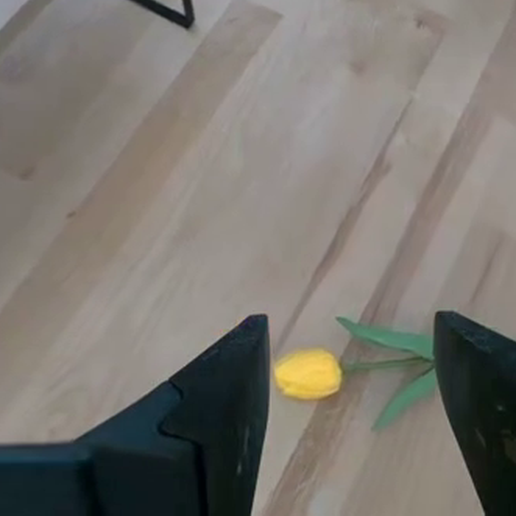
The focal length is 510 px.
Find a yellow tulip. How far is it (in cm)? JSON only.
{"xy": [306, 370], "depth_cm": 34.1}
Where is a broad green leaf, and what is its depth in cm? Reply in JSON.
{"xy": [413, 343], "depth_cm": 37.9}
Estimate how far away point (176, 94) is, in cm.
43.5
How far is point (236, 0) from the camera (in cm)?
47.1
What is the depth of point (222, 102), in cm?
43.6
